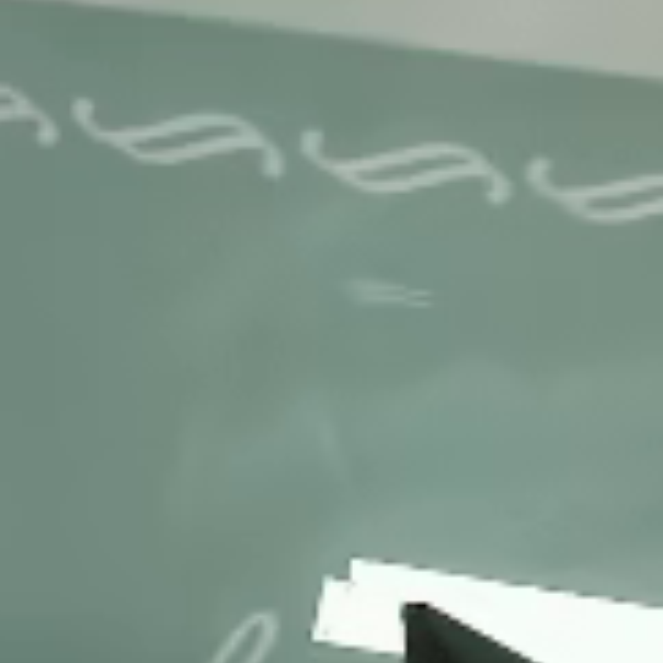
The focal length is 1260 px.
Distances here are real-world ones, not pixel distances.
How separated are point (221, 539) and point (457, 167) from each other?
0.086 meters

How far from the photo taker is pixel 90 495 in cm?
24.2

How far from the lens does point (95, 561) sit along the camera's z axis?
0.249 m

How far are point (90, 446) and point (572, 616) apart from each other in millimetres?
104

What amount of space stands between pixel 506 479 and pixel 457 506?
1.1 cm

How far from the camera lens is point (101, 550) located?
24.8cm

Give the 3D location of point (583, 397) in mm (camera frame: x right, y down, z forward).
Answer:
(46, 12, 243)

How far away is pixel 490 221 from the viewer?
0.748 feet

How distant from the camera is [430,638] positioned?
7.21 inches

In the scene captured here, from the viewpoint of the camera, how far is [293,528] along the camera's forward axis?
24.9cm

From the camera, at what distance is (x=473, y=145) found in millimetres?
222

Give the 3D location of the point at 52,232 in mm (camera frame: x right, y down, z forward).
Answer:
(-50, -18, 221)

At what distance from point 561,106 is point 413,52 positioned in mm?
27

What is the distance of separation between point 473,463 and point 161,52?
0.098m

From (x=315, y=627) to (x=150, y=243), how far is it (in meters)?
0.089

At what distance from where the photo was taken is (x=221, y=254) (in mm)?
226

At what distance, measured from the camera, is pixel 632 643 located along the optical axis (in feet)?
0.870

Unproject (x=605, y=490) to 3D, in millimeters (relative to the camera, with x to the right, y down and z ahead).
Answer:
(52, 31, 251)
